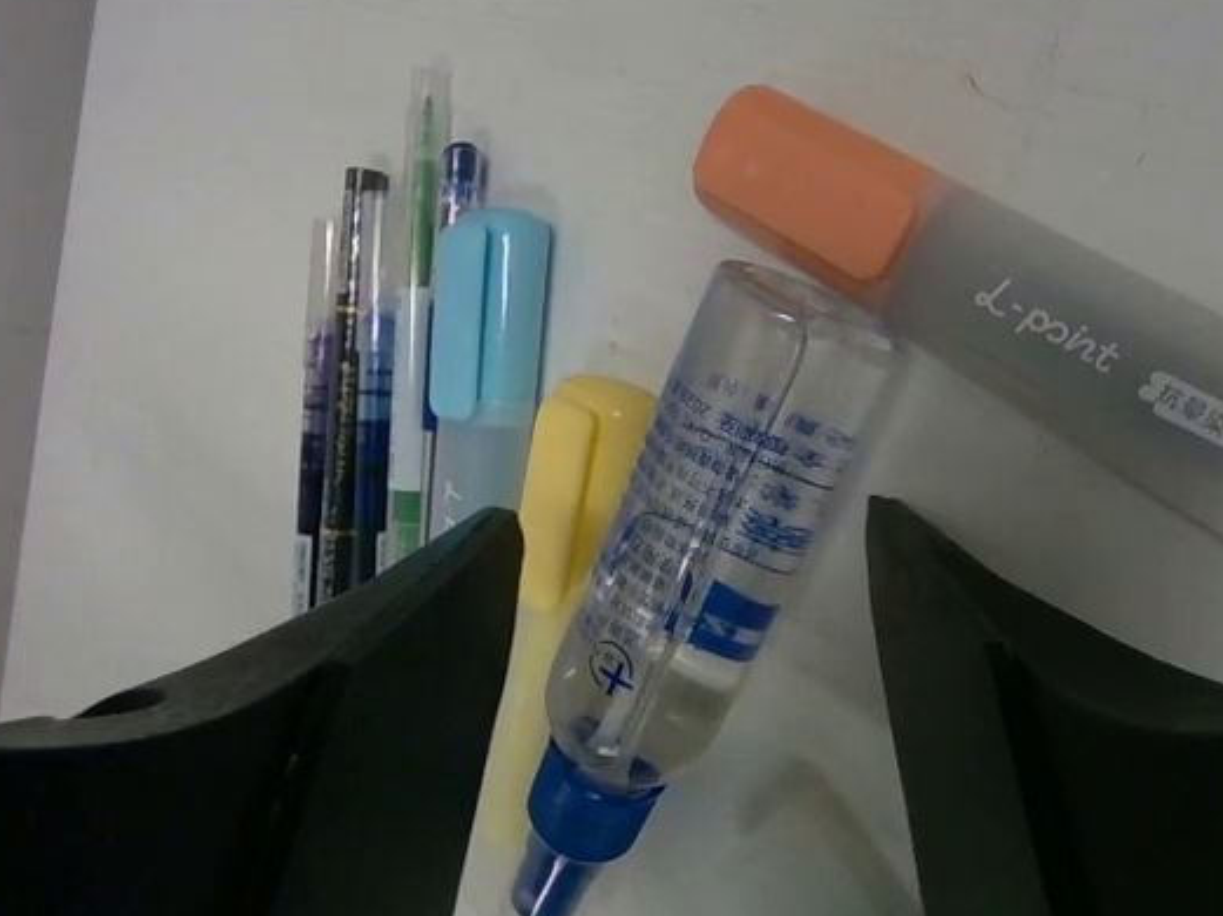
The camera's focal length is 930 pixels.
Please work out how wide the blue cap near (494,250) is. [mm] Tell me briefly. The width of the blue cap near (494,250) is 23 mm.
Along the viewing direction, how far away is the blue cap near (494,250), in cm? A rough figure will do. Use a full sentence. Measured from the camera, the blue cap near (494,250) is 19 cm away.
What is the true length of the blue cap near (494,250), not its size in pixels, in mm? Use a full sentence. Measured along its longest side, the blue cap near (494,250) is about 40 mm.
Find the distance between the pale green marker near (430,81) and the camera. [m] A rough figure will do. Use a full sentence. The pale green marker near (430,81) has a depth from the camera of 0.22 m.
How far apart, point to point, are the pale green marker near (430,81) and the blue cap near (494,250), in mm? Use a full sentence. As the crow flies, the pale green marker near (430,81) to the blue cap near (494,250) is 62 mm.
